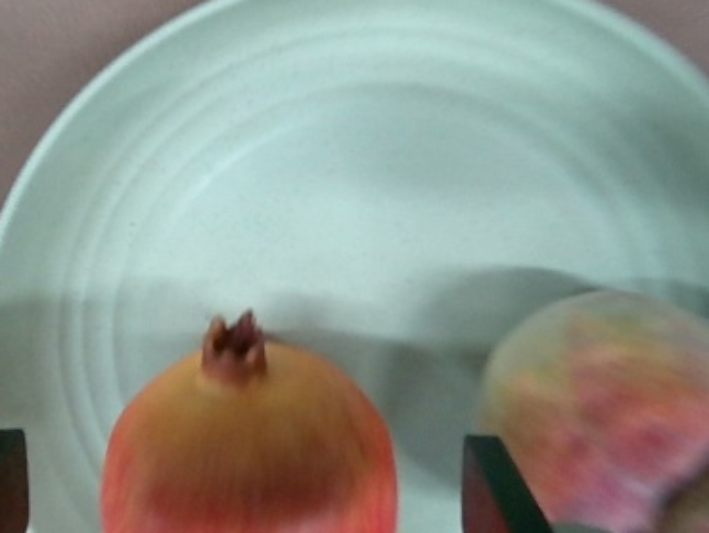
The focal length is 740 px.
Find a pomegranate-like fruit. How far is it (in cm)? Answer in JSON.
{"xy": [250, 493], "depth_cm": 15.6}
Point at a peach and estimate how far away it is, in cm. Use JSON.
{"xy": [654, 428], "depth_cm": 16.0}
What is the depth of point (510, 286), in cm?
21.8
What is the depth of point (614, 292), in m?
0.209
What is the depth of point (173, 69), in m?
0.194
